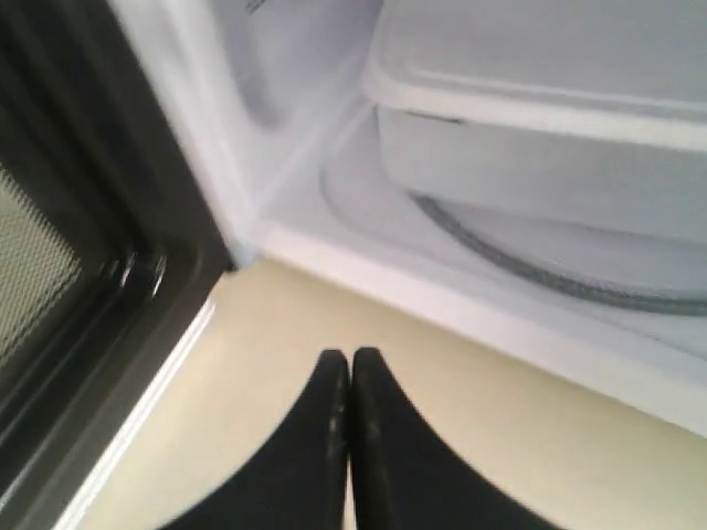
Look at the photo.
Please tell me the depth of the point at (146, 306) as seen from the camera. Reply in plain English.
26.7 centimeters from the camera.
Depth to the point at (612, 400), please. Reply in plain English.
About 25.2 centimeters from the camera.
The point at (484, 83) or the point at (514, 436): which one is nearer the camera? Reply in plain English.
It looks like the point at (484, 83) is nearer.
The point at (590, 459) and the point at (513, 78): which is further from the camera? Reply in plain English.
The point at (590, 459).
Please tell me the depth of the point at (147, 128) as seen from the camera. Reply in plain English.
Looks like 23.2 centimeters.
Distance of the point at (484, 83) relative to the point at (146, 306)? Reply in plain English.
Estimated: 18.6 centimeters.
How far apart, point to point, are the point at (612, 400) and the point at (513, 78)? Reply in plain English.
It comes to 15.4 centimeters.
